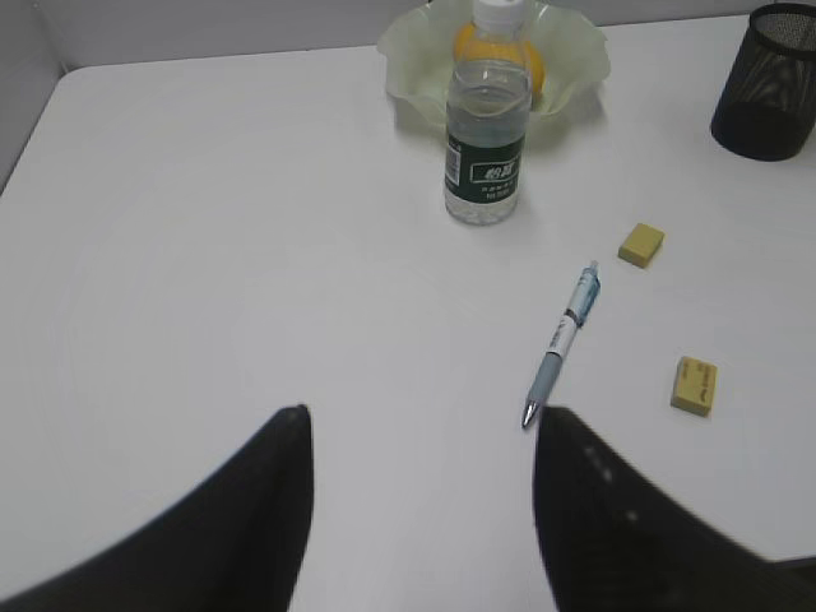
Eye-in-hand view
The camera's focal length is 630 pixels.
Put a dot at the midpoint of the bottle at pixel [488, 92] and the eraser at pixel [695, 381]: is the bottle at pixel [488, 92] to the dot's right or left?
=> left
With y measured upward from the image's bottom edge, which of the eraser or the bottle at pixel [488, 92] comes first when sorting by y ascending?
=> the eraser
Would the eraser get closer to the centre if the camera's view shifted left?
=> no
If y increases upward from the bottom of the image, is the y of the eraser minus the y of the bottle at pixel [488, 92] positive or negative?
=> negative
